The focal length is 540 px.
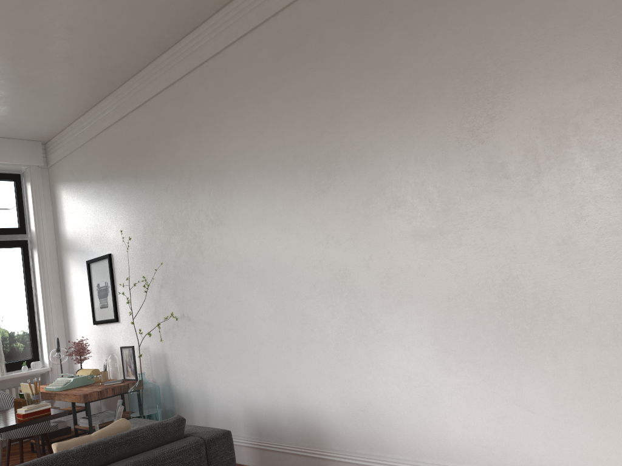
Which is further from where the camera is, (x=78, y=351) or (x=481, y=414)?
(x=78, y=351)

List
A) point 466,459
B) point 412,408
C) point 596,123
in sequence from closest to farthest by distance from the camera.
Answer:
point 596,123, point 466,459, point 412,408

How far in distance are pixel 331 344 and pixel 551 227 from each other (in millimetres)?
1805

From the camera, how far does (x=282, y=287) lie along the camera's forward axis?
4.37m

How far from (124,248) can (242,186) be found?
2209 mm

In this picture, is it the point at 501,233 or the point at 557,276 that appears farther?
the point at 501,233

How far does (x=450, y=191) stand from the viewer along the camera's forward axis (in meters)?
3.30

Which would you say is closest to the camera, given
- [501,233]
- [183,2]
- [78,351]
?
[501,233]

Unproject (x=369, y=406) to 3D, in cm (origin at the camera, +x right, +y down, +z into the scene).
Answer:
(41, 114, 380)

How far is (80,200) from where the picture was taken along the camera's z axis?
692 cm

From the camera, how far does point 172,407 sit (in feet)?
18.3

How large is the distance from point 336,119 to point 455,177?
3.47 feet

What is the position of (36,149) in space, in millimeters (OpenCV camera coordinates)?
(-3764, -1308, 7392)

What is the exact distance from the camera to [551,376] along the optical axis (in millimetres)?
2921

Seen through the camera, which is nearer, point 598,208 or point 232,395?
point 598,208

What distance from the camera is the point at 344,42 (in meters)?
3.83

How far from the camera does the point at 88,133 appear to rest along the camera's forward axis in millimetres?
6634

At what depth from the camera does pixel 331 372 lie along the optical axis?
159 inches

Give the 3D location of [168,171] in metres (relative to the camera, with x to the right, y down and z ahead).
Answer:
(-1.45, -0.75, 5.47)

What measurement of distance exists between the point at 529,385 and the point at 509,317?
15.3 inches

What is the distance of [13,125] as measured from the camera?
674 cm

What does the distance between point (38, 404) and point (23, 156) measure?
4.11 m

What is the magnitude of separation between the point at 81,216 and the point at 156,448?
14.8ft
